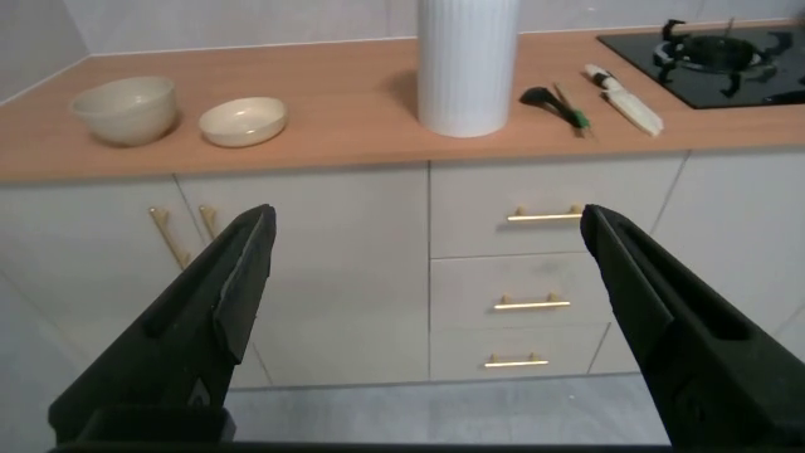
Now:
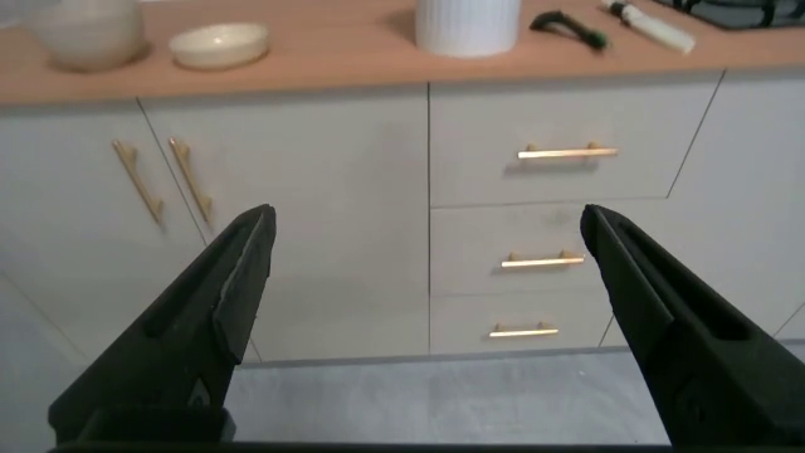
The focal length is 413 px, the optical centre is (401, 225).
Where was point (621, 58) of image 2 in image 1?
[599, 138]
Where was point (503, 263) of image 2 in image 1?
[496, 306]
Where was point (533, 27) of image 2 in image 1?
[523, 100]
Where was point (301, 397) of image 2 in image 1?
[309, 418]
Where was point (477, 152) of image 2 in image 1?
[472, 214]
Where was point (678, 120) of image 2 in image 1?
[651, 188]
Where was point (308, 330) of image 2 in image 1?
[317, 358]
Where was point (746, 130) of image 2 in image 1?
[713, 195]
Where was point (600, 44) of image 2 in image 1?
[580, 126]
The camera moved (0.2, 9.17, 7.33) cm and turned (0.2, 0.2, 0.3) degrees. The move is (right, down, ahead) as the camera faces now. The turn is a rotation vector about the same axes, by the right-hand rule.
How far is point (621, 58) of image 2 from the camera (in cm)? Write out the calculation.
Same point in image 1: (599, 138)
Lens distortion: small
With the camera's turn undone = (599, 138) rotated by (-0.2, -0.2, -0.3) degrees = (597, 139)
Parallax in y = 139 - 58 = 81 px
Pixels from centre = 139 - 225 = -86 px
Depth = (focal length · move down - pixels from centre · move ahead) / parallax = (413 · 9.17 - (-86) · 7.33) / 81 = (3787.21 - (-630.38)) / 81 = 4417.59 / 81 = 54.5 cm
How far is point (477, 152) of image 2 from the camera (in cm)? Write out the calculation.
Same point in image 1: (472, 214)
Lens distortion: small
With the camera's turn undone = (472, 214) rotated by (-0.2, -0.2, -0.3) degrees = (470, 215)
Parallax in y = 215 - 152 = 63 px
Pixels from centre = 215 - 225 = -10 px
Depth = (focal length · move down - pixels from centre · move ahead) / parallax = (413 · 9.17 - (-10) · 7.33) / 63 = (3787.21 - (-73.3)) / 63 = 3860.51 / 63 = 61.3 cm
